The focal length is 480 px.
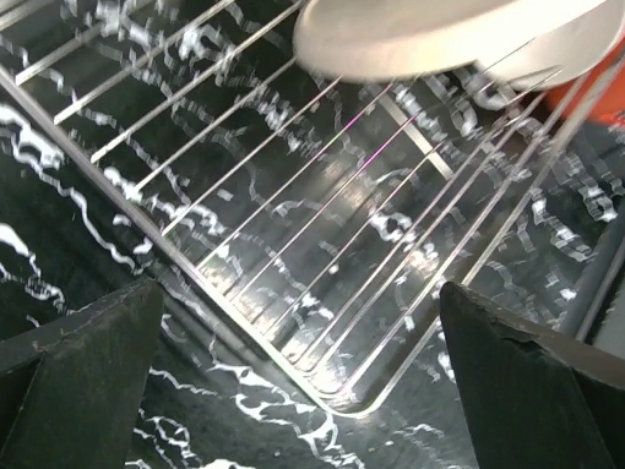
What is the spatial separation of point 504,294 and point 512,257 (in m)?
0.035

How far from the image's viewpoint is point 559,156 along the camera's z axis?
18.35 inches

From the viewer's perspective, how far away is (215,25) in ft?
1.148

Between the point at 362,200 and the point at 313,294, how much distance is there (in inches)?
3.32

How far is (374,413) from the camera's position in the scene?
34.7cm

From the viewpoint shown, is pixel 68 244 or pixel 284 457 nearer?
pixel 68 244

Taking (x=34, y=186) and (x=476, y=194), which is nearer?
(x=34, y=186)

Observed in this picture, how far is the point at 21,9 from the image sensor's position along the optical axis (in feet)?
0.987

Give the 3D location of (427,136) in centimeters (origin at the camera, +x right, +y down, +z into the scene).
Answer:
(9.8, -8.4, 40.7)

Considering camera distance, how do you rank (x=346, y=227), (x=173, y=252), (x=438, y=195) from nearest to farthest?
(x=173, y=252)
(x=346, y=227)
(x=438, y=195)

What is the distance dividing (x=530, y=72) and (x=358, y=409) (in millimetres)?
299

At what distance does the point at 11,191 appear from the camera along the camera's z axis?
0.924 ft

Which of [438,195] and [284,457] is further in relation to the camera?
[438,195]

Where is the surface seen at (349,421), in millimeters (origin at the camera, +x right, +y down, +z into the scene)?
(27, 133, 339)

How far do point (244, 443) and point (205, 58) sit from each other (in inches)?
10.54

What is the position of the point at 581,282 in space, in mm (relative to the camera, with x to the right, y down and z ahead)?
(254, 45, 450)

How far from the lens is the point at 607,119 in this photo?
1.623ft

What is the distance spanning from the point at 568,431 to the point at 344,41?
221mm

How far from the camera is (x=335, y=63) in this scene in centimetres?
25.6

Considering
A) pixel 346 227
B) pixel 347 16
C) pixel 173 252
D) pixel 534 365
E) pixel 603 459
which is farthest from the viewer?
pixel 346 227

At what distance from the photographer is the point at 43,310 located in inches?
10.94

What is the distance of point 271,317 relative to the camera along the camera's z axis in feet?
1.082

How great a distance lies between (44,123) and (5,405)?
271 millimetres
